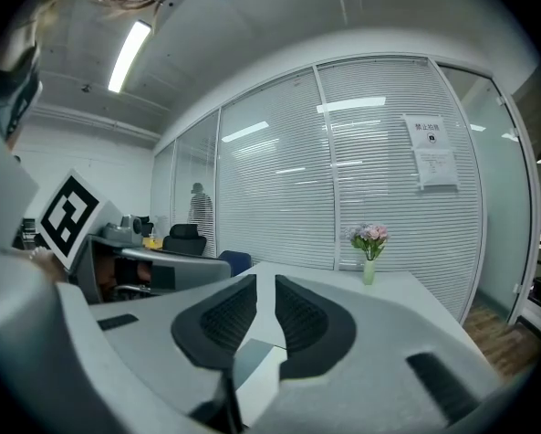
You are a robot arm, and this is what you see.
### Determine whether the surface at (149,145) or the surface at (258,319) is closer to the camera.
The surface at (258,319) is nearer the lens.

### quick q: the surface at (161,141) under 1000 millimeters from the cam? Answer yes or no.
No

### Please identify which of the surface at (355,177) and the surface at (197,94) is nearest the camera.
The surface at (355,177) is the nearer one.

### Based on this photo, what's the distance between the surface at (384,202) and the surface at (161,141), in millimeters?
My estimate is 3543 millimeters.

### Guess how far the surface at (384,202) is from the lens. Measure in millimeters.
Around 681 millimeters.

